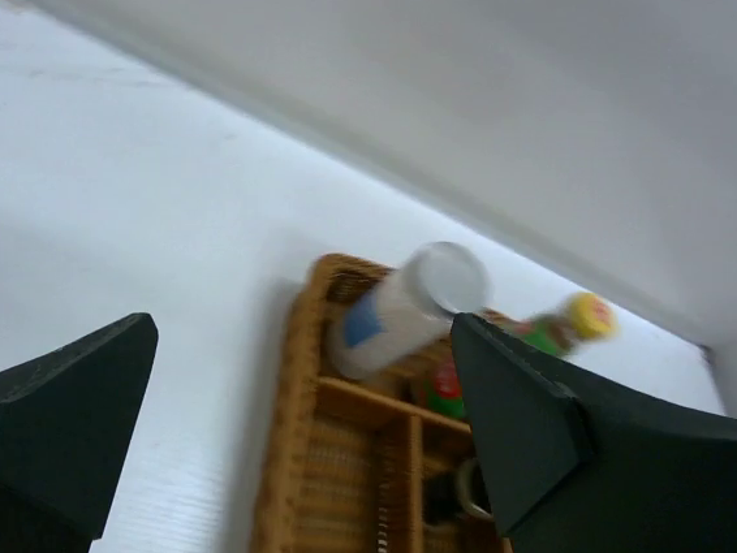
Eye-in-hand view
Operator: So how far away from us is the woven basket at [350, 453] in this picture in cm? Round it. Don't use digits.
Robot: Forty-one centimetres.
